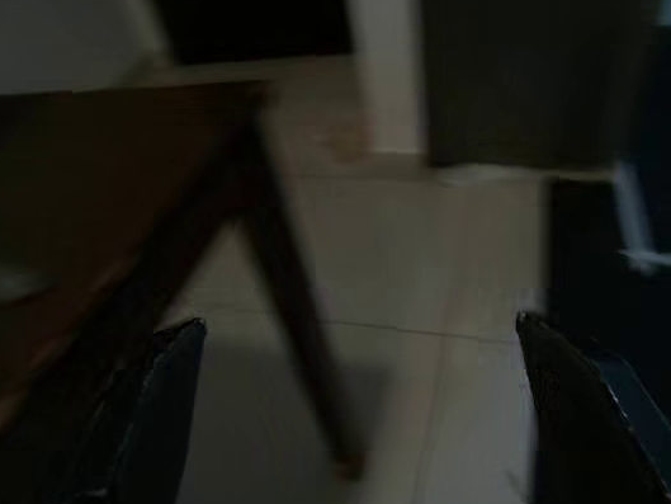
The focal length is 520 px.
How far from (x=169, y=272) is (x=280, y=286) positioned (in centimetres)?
22.2

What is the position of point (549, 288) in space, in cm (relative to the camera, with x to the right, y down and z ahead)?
(44.9, 7.8, 109.4)

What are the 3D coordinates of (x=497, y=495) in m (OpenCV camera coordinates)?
(0.257, 0.386, 0.812)

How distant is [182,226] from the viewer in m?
0.37

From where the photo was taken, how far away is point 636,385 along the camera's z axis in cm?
8.0

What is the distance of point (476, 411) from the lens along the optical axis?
0.93m

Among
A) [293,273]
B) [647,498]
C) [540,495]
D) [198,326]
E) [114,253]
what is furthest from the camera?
[540,495]

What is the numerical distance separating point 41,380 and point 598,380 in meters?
0.27

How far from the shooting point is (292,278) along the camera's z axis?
0.58 m

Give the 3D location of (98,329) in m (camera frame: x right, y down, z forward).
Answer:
(-0.139, 0.046, 0.297)

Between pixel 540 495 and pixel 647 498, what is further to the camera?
pixel 540 495

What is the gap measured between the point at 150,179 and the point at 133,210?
0.119ft

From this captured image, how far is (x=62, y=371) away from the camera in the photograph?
0.897ft

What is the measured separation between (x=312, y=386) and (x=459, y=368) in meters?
0.40

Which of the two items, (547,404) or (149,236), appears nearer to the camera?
(547,404)

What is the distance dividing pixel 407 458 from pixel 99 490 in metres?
0.90

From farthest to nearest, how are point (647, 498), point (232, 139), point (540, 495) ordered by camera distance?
point (540, 495) → point (232, 139) → point (647, 498)

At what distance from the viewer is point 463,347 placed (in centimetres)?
103.3

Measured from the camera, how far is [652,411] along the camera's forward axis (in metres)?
0.07

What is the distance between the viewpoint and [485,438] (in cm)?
88.4

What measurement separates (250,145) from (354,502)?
655 mm

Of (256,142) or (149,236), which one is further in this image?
(256,142)

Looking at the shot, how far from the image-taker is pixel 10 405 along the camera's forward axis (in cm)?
24.4
